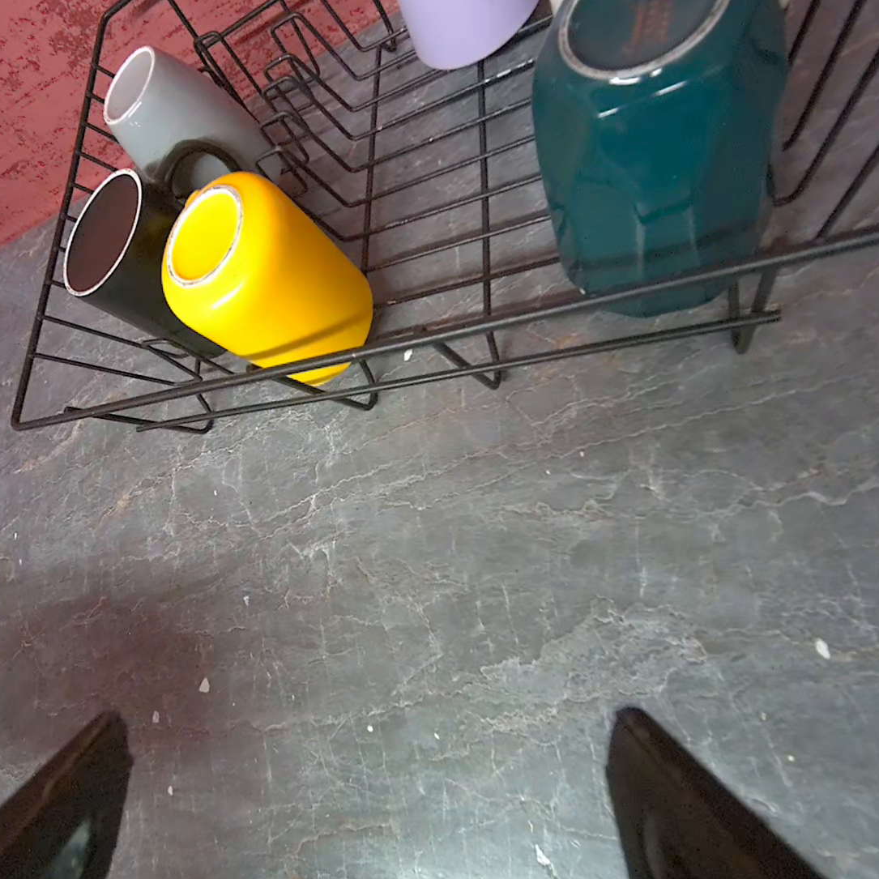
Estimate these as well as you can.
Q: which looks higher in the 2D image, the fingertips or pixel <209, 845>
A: the fingertips
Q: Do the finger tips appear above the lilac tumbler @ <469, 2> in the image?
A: no
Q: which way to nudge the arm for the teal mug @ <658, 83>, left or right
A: right
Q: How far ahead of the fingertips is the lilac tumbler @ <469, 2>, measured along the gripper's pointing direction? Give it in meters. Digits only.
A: 0.317
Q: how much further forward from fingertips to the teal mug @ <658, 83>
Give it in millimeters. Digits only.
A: 119
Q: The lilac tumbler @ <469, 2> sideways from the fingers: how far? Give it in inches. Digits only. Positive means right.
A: 2.6
